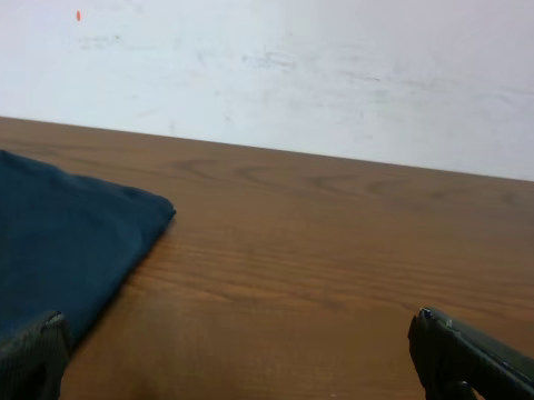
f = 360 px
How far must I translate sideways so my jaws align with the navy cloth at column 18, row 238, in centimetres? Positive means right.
-19.5
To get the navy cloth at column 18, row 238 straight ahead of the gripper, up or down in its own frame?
down
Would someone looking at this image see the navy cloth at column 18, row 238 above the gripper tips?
yes
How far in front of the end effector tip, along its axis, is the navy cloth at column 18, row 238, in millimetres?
195
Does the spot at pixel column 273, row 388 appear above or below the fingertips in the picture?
below
